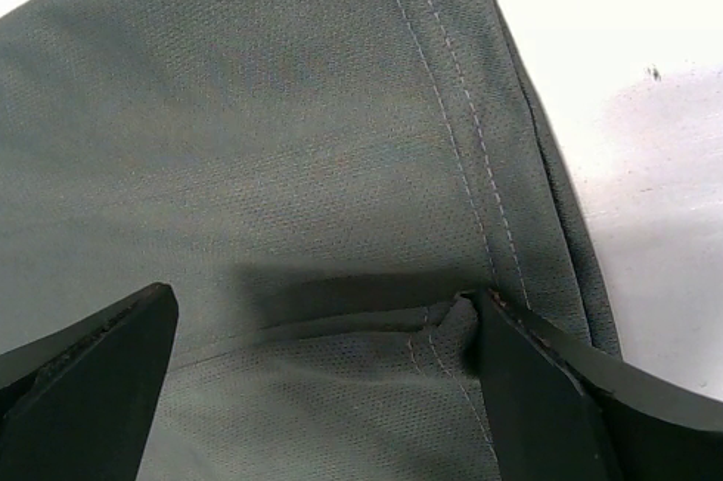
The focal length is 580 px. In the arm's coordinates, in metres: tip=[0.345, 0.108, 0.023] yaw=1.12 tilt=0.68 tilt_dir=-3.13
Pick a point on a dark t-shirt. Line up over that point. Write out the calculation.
Dark t-shirt: pixel (245, 139)
Going straight down, the gripper lands at: (338, 284)
Offset right in the image ≈ -0.025 m
Offset up in the image ≈ 0.039 m
Image right, in the arm's axes = (cos(yaw), sin(yaw)) = (cos(1.12), sin(1.12)) = (0.436, 0.900)
Image up, in the arm's axes = (-sin(yaw), cos(yaw)) = (-0.900, 0.436)
Move = offset right × image right + offset up × image up = -0.025 × (0.436, 0.900) + 0.039 × (-0.900, 0.436) = (-0.046, -0.005) m
Goal = tip + move = (0.345, 0.108) + (-0.046, -0.005) = (0.299, 0.103) m
Distance to move = √((-0.046)² + (-0.005)²) = 0.046 m
Lined up already (within 0.02 m)? 0.046 ≥ 0.02, so no
